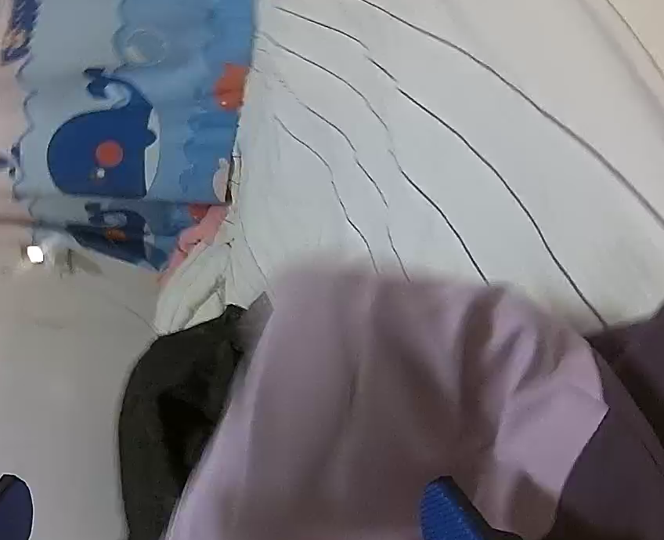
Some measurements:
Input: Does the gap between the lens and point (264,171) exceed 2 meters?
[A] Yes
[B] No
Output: B
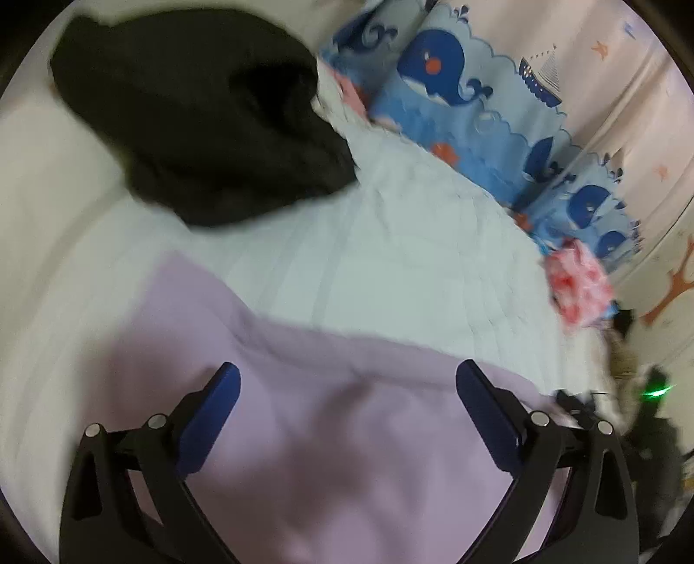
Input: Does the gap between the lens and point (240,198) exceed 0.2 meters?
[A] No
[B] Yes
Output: B
